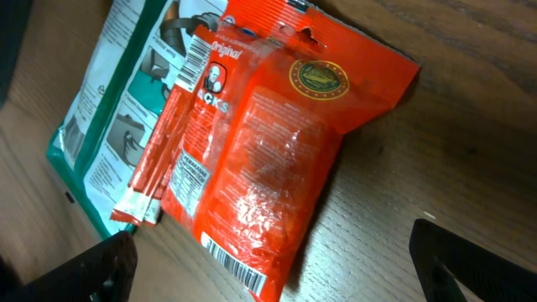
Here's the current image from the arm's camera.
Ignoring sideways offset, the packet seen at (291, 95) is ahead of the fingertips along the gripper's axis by 5.2cm.
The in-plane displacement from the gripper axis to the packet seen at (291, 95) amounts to 1.1cm to the right and 4.2cm up.
